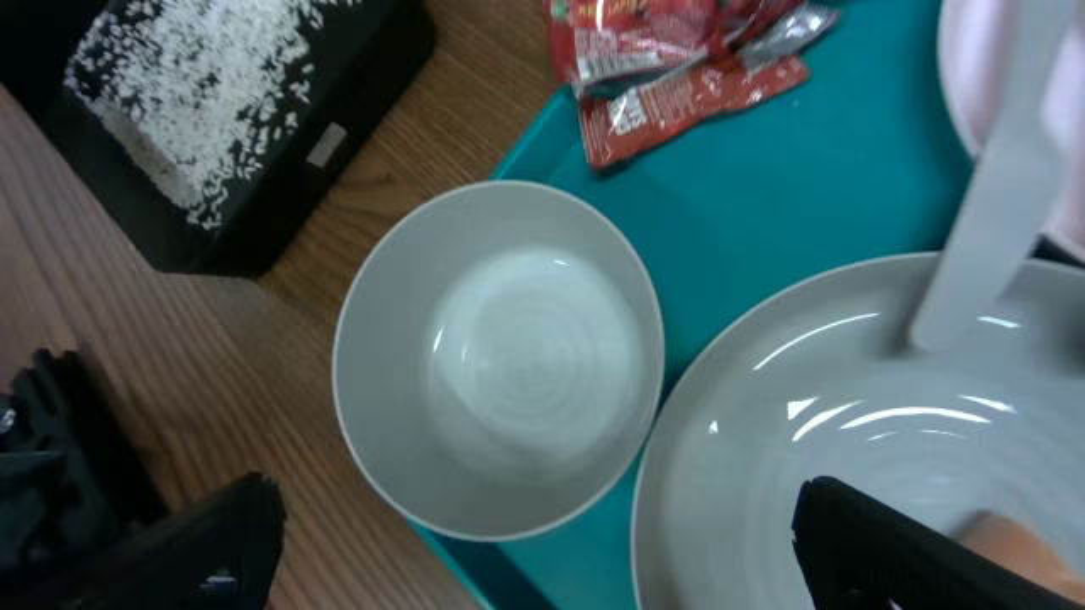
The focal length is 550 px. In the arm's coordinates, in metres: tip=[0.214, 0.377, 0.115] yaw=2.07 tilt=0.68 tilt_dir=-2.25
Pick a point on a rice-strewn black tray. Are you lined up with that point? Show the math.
Rice-strewn black tray: pixel (370, 51)
Where the gripper would land, going straight down: (615, 463)
Error right in the picture: about -0.108 m
Error up in the picture: about 0.173 m
Picture right, in the arm's axes = (cos(yaw), sin(yaw)) = (cos(2.07), sin(2.07)) = (-0.479, 0.878)
Picture up, in the arm's axes = (-sin(yaw), cos(yaw)) = (-0.878, -0.479)
Move = error right * picture right + error up * picture up = -0.108 * (-0.479, 0.878) + 0.173 * (-0.878, -0.479) = (-0.100, -0.178) m
Target = tip + move = (0.214, 0.377) + (-0.100, -0.178) = (0.114, 0.199) m
Distance to move = sqrt((-0.100)^2 + (-0.178)^2) = 0.204 m
Lined up (within 0.02 m)? 0.204 >= 0.02, so no
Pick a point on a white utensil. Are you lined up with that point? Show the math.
White utensil: pixel (1014, 185)
Where the gripper would land, going straight down: (615, 463)
Error right in the picture: about 0.120 m
Error up in the picture: about 0.083 m
Picture right, in the arm's axes = (cos(yaw), sin(yaw)) = (cos(2.07), sin(2.07)) = (-0.479, 0.878)
Picture up, in the arm's axes = (-sin(yaw), cos(yaw)) = (-0.878, -0.479)
Move = error right * picture right + error up * picture up = 0.120 * (-0.479, 0.878) + 0.083 * (-0.878, -0.479) = (-0.130, 0.066) m
Target = tip + move = (0.214, 0.377) + (-0.130, 0.066) = (0.084, 0.443) m
Distance to move = sqrt((-0.130)^2 + 0.066^2) = 0.146 m
Lined up (within 0.02 m)? 0.146 >= 0.02, so no
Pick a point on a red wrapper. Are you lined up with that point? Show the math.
Red wrapper: pixel (631, 121)
Where the gripper would land, going straight down: (615, 463)
Error right in the picture: about 0.005 m
Error up in the picture: about 0.129 m
Picture right, in the arm's axes = (cos(yaw), sin(yaw)) = (cos(2.07), sin(2.07)) = (-0.479, 0.878)
Picture up, in the arm's axes = (-sin(yaw), cos(yaw)) = (-0.878, -0.479)
Move = error right * picture right + error up * picture up = 0.005 * (-0.479, 0.878) + 0.129 * (-0.878, -0.479) = (-0.116, -0.057) m
Target = tip + move = (0.214, 0.377) + (-0.116, -0.057) = (0.098, 0.320) m
Distance to move = sqrt((-0.116)^2 + (-0.057)^2) = 0.129 m
Lined up (within 0.02 m)? 0.129 >= 0.02, so no
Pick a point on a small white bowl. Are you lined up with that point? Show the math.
Small white bowl: pixel (499, 348)
Where the gripper would land, going straight down: (615, 463)
Error right in the picture: about -0.054 m
Error up in the picture: about 0.042 m
Picture right, in the arm's axes = (cos(yaw), sin(yaw)) = (cos(2.07), sin(2.07)) = (-0.479, 0.878)
Picture up, in the arm's axes = (-sin(yaw), cos(yaw)) = (-0.878, -0.479)
Move = error right * picture right + error up * picture up = -0.054 * (-0.479, 0.878) + 0.042 * (-0.878, -0.479) = (-0.011, -0.068) m
Target = tip + move = (0.214, 0.377) + (-0.011, -0.068) = (0.203, 0.309) m
Distance to move = sqrt((-0.011)^2 + (-0.068)^2) = 0.069 m
Lined up (within 0.02 m)? 0.069 >= 0.02, so no
